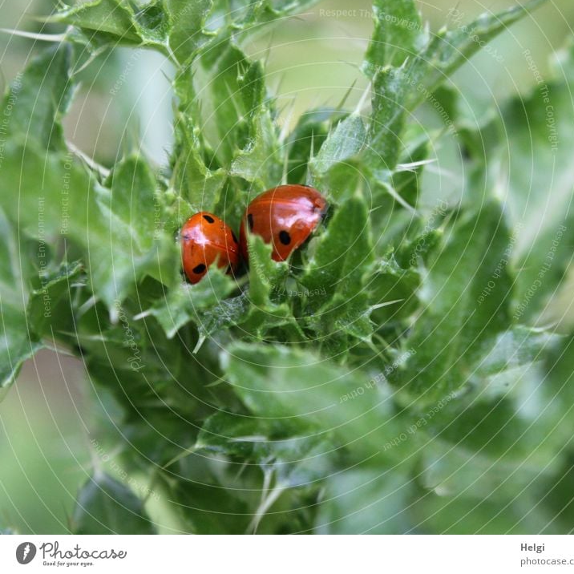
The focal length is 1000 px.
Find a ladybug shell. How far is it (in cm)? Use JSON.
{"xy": [284, 218], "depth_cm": 7.1}
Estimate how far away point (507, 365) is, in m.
0.07
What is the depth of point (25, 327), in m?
0.08
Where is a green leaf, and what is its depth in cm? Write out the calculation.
Position in the image: (462, 303)
Endpoints: (429, 399), (495, 204)
Apparent size = √((495 - 429)² + (399 - 204)²) = 206 px
True size ≈ 1.5 cm
Depth = focal length × true size / apparent size = 1000 × 1.5 / 206 = 7.3 cm
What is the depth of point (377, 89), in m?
0.07
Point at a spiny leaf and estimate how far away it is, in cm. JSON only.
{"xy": [109, 509], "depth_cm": 8.0}
